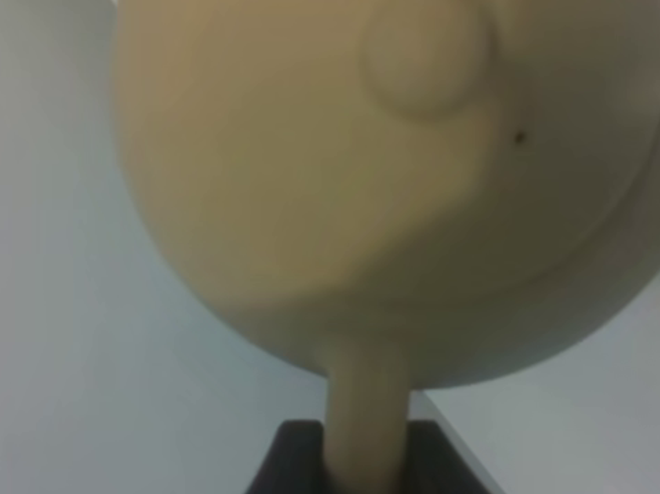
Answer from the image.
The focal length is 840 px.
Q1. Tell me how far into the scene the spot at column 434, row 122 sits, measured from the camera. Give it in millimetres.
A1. It's 81 millimetres away.

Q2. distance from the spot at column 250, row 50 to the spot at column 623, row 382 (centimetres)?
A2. My estimate is 22.2 centimetres.

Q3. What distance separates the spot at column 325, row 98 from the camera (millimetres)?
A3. Depth: 83 millimetres.

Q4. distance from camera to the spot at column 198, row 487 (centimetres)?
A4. 38.2 centimetres, roughly.

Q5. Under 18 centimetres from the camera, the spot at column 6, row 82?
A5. no

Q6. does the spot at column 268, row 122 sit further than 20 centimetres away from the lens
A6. no

